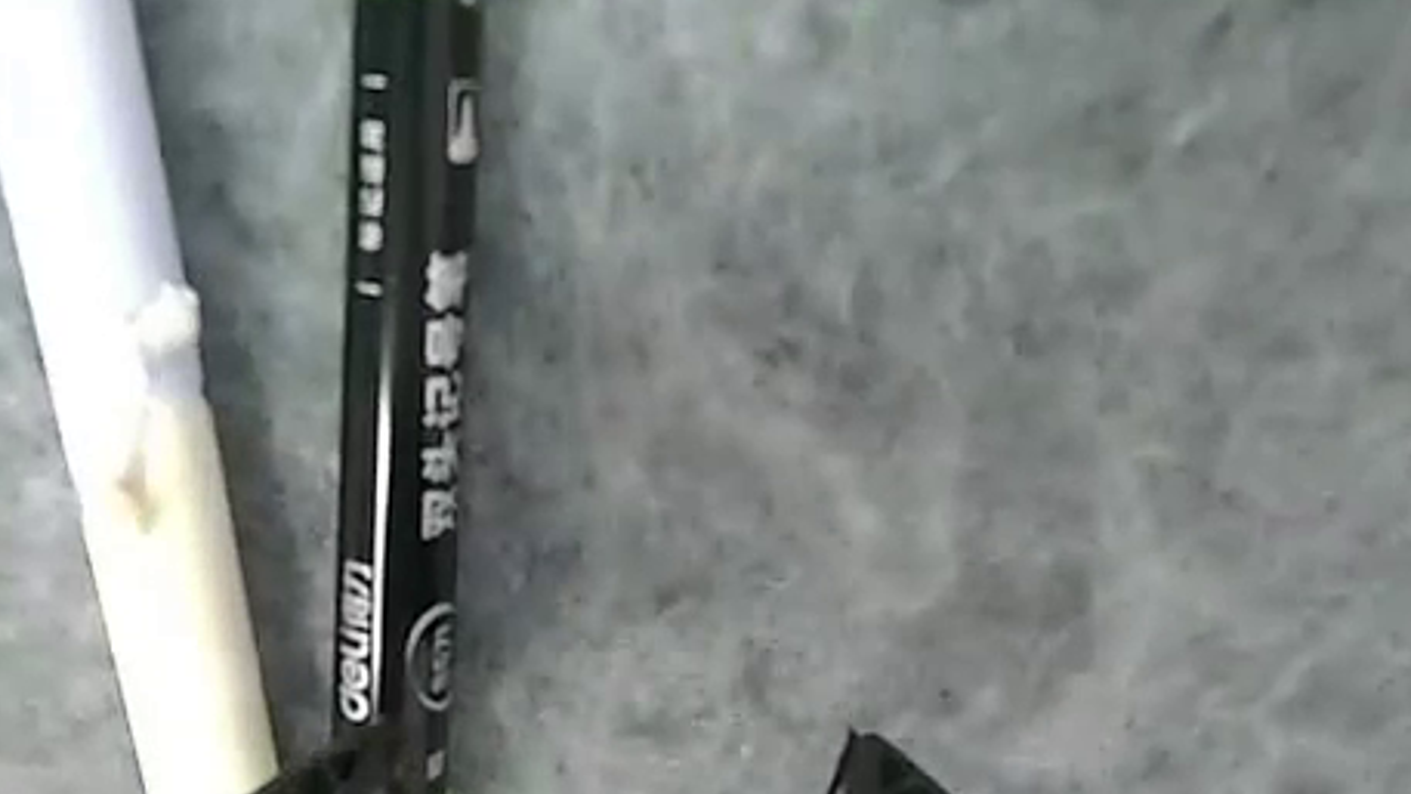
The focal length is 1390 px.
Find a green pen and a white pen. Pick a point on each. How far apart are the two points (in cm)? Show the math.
Green pen: at (399, 495), depth ≈ 11.9 cm
White pen: at (121, 369), depth ≈ 11.6 cm
Difference in the image plane ≈ 2.5 cm
Depth difference = 11.9 − 11.6 = 0.3 cm
Straight-line distance = √(difference in the image plane² + depth difference²) = √(2.5² + 0.3²) = 2.5 cm
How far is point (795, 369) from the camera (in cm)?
12.1
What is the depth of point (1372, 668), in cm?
13.1
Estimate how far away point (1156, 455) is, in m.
0.123
